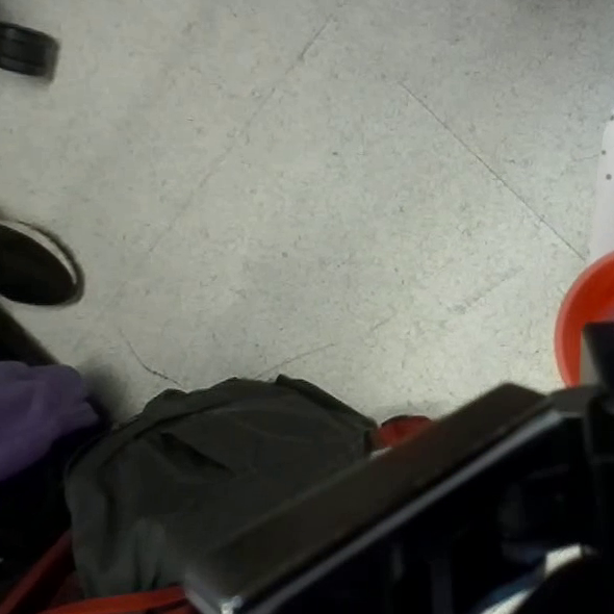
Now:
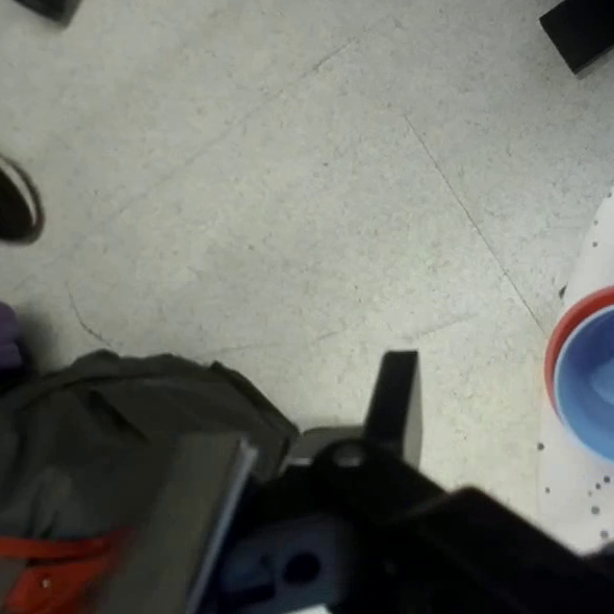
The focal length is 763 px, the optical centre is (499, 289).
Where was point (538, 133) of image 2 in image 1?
[540, 67]
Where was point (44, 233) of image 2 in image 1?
[86, 289]
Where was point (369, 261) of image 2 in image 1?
[402, 240]
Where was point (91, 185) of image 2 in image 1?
[117, 231]
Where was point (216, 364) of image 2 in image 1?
[281, 378]
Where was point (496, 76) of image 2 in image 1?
[483, 18]
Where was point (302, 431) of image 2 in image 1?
[379, 424]
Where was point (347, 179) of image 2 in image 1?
[359, 163]
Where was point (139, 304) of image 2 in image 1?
[193, 335]
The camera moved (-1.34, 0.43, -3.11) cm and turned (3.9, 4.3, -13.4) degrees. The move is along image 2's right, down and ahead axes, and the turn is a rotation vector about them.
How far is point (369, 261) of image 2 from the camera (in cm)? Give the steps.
In image 1: (402, 240)
Lens distortion: small
Corrected for the turn = (402, 240) rotated by (-3.9, -4.3, 13.4) degrees = (352, 263)
Parallax in x = 352 - 369 = -17 px
Pixels from centre = 352 - 499 = -147 px
Depth = (focal length · move right - pixels from centre · move ahead) / parallax = (763 · (-1.34) - (-147) · (-3.11)) / (-17) = (-1022.42 - 457.17) / (-17) = -1479.59 / (-17) = 87.0 cm
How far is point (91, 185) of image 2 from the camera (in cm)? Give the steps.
In image 1: (117, 231)
Lens distortion: small
Corrected for the turn = (117, 231) rotated by (-3.9, -4.3, 13.4) degrees = (65, 185)
Parallax in x = 65 - 91 = -26 px
Pixels from centre = 65 - 499 = -434 px
Depth = (focal length · move right - pixels from centre · move ahead) / parallax = (763 · (-1.34) - (-434) · (-3.11)) / (-26) = (-1022.42 - 1349.74) / (-26) = -2372.16 / (-26) = 91.2 cm
